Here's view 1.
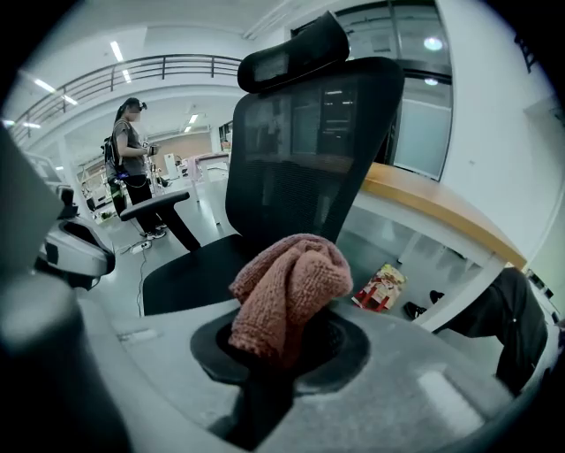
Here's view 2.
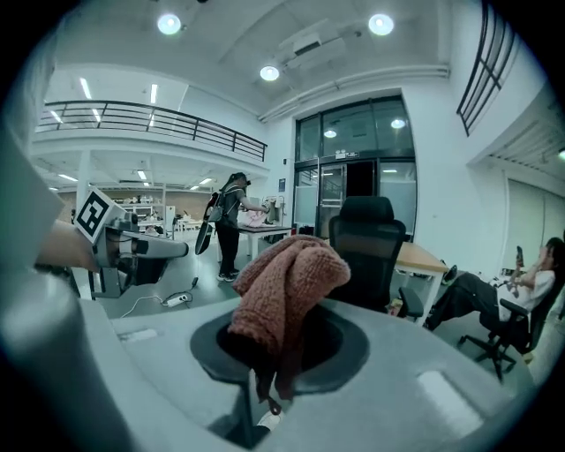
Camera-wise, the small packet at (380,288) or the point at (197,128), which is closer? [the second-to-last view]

When the small packet at (380,288) and the point at (197,128) are compared by distance to the camera, the closer is the small packet at (380,288).

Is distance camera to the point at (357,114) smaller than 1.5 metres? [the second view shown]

No.

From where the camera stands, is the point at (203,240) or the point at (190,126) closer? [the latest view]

Of the point at (203,240) and the point at (190,126), the one in front from the camera's view is the point at (203,240).

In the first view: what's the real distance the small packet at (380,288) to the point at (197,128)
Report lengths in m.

The small packet at (380,288) and the point at (197,128) sit about 7.90 metres from each other.

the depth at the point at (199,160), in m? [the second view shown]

The point at (199,160) appears at a camera distance of 2.96 metres.

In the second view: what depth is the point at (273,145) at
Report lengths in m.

Judging by eye, the point at (273,145) is 4.35 metres from the camera.

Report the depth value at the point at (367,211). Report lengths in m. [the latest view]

The distance from the camera to the point at (367,211) comes out to 0.77 metres.

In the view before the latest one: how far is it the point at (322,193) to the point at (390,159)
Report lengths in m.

A straight line from the point at (322,193) to the point at (390,159) would be 2.65 metres long.

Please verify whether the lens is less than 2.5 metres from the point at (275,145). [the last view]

No.

